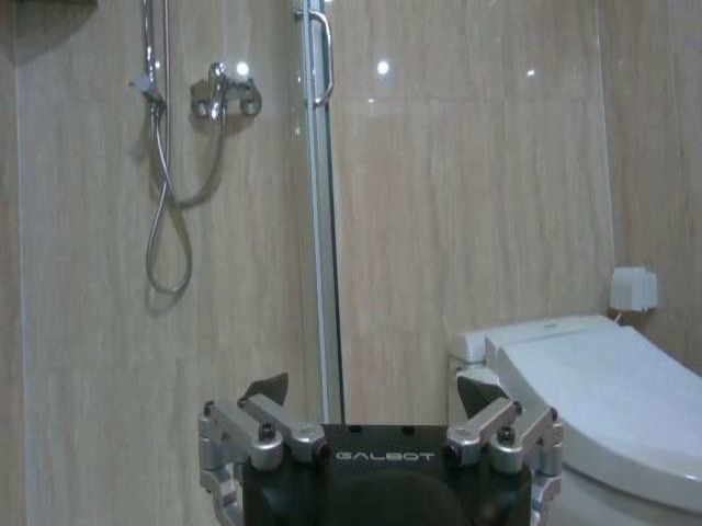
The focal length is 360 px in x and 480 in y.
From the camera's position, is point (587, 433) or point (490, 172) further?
point (490, 172)

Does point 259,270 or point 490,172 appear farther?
point 490,172

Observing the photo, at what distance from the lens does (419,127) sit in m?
1.206

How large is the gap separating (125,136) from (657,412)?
54.40 inches

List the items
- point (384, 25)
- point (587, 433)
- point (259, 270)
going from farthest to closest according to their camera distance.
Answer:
point (384, 25) > point (259, 270) > point (587, 433)

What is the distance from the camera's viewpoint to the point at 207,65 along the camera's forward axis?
1.095m

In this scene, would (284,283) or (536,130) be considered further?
(536,130)

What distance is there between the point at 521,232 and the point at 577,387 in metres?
0.572

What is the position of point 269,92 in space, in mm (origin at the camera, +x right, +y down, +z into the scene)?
(-278, -407, 1121)

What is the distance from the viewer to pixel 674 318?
1.106 meters

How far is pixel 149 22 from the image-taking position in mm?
1064

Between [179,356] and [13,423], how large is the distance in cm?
39.4

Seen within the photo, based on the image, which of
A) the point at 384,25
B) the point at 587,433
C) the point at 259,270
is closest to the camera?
the point at 587,433

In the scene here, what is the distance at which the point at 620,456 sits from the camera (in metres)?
0.602

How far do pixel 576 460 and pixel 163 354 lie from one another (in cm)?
101.6

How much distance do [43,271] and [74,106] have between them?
35.7 cm

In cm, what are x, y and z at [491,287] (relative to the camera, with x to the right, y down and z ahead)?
(45.4, 5.7, 120.5)

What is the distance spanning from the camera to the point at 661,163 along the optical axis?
1142 mm

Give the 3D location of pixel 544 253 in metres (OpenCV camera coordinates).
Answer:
(0.656, -0.030, 1.250)

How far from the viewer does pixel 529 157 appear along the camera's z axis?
1.272m

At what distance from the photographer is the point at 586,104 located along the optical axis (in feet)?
4.360

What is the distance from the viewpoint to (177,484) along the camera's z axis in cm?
98.3

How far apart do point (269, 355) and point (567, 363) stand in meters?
0.783
